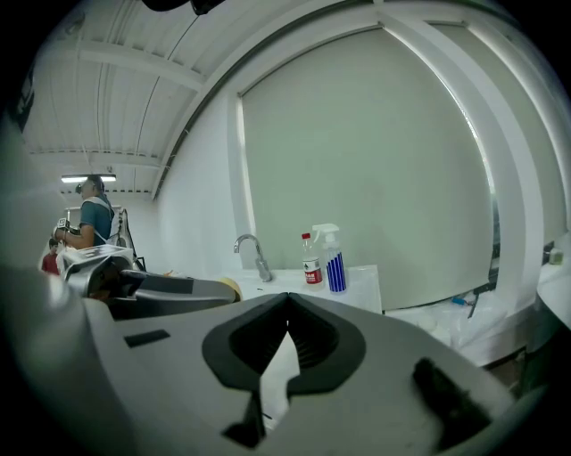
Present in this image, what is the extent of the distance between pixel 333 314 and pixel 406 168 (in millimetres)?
822

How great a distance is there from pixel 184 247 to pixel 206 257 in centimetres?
69.6

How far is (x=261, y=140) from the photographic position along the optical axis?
0.971 meters

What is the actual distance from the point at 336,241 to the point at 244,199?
792 millimetres

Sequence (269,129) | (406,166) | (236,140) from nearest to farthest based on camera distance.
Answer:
(406,166) → (269,129) → (236,140)

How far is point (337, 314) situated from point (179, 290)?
112mm

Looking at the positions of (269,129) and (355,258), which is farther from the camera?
(269,129)

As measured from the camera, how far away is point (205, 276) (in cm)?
118.5

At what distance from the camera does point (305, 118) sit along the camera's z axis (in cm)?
77.9

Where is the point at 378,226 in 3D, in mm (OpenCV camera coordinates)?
(474, 0, 615)

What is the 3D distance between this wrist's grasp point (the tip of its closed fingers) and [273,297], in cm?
1.2

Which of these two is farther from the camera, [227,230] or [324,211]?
[227,230]

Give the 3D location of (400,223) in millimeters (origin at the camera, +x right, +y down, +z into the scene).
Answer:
(573, -13, 561)

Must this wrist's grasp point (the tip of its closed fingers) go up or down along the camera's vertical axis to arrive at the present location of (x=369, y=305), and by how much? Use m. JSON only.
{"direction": "down", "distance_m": 0.153}

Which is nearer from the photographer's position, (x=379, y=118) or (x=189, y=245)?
(x=379, y=118)

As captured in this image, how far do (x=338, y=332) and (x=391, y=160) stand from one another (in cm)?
82.9

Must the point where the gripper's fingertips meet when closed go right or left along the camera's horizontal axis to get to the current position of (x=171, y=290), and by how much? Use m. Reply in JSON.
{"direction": "left", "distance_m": 0.080}

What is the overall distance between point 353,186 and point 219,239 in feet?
3.309

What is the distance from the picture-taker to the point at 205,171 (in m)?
1.139

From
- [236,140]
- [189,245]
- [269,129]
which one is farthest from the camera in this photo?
[189,245]

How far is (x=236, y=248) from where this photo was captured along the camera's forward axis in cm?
57.6

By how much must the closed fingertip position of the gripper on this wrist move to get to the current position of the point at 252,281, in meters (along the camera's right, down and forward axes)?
(-0.185, 0.254, 0.597)

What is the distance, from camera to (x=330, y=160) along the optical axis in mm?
721

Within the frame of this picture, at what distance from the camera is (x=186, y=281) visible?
3.62 inches

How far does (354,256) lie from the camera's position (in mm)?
678

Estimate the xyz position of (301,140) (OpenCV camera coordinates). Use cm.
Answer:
(9.7, -57.7, 80.4)

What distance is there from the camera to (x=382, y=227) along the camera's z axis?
0.606 m
